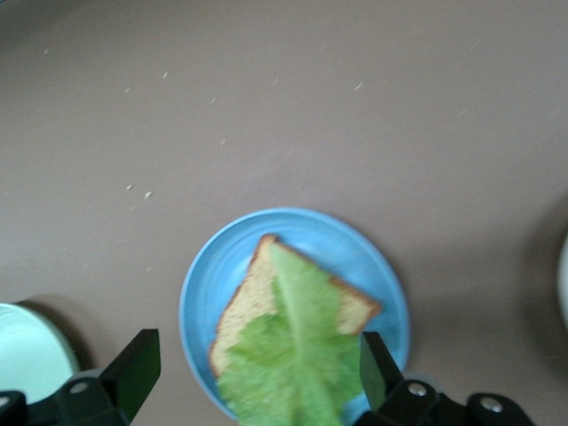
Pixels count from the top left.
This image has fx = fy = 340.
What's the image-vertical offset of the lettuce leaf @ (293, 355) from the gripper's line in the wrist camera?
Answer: Down: 2.4 in
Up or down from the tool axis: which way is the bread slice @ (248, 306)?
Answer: Down
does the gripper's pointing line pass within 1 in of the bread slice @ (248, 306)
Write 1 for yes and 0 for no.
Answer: 0
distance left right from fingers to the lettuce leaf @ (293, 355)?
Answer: Right: 0.7 in
